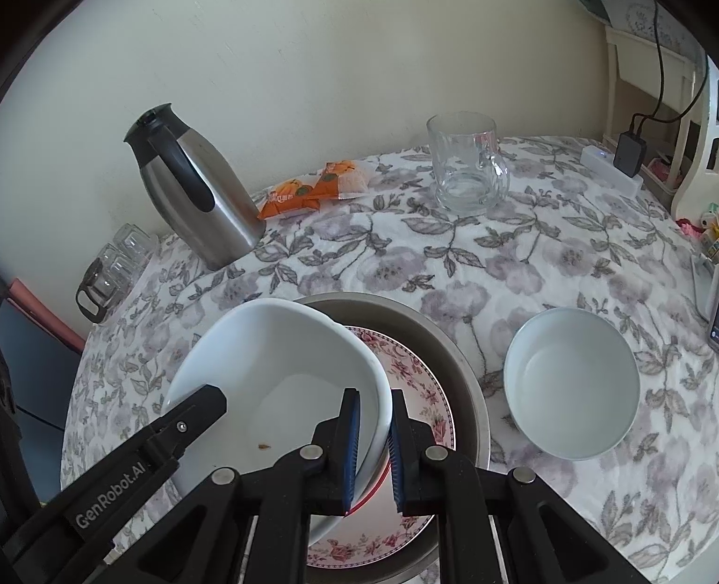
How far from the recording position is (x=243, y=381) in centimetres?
15.2

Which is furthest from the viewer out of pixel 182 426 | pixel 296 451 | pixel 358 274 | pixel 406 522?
pixel 358 274

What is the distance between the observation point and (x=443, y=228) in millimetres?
317

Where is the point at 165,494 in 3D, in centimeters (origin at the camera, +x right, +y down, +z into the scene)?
(-24.0, 23.3, 22.1)

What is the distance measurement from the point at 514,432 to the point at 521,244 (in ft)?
0.658

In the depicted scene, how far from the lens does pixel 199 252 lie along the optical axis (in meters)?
0.391

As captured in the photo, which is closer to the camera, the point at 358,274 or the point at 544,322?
the point at 544,322

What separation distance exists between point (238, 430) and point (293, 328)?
0.246 ft

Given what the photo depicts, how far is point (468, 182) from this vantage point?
29.4 cm

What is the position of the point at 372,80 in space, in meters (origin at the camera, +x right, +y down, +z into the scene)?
(0.019, -0.373, 0.404)

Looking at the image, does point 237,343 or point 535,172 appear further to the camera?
point 535,172

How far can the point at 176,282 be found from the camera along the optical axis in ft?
1.471

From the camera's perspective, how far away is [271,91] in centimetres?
40.6

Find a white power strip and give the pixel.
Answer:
[612,172]

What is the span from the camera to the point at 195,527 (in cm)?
4.3

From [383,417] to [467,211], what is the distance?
298mm

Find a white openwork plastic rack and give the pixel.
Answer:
(710, 146)

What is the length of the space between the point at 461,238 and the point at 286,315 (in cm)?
23.8

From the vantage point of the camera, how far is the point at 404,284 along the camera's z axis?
29.6 centimetres
